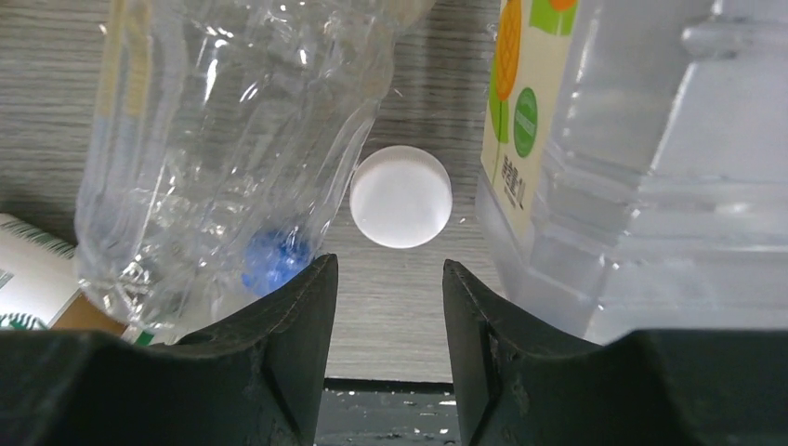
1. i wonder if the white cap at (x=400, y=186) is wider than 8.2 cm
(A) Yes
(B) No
(B) No
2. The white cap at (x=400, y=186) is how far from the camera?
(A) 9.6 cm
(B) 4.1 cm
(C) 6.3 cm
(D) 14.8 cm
(D) 14.8 cm
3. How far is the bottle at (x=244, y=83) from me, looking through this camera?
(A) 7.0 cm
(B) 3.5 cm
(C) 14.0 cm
(C) 14.0 cm
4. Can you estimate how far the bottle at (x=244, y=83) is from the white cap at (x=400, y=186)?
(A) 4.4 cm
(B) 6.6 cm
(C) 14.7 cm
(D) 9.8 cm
(B) 6.6 cm
